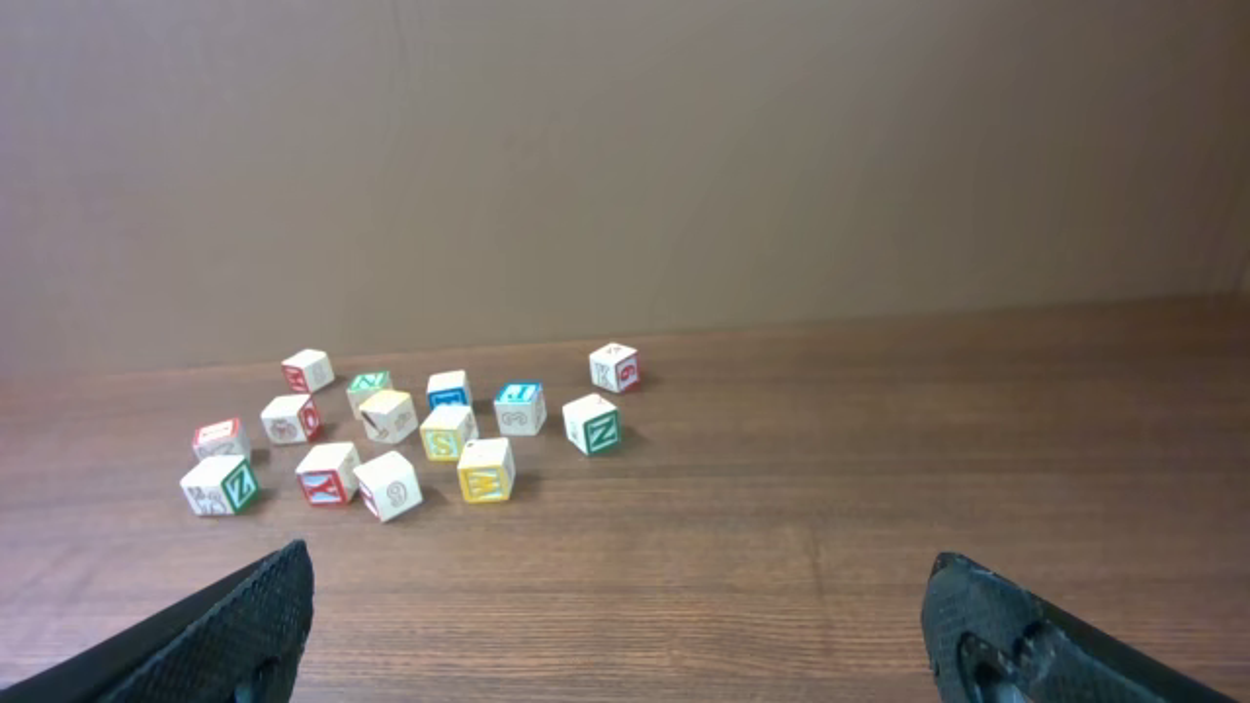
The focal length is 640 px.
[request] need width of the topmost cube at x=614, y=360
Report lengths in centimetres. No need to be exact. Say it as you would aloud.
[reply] four centimetres
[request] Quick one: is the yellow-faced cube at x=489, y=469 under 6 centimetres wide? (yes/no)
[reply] yes
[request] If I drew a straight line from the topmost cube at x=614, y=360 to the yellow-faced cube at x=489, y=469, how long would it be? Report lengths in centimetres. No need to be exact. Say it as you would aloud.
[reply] sixteen centimetres
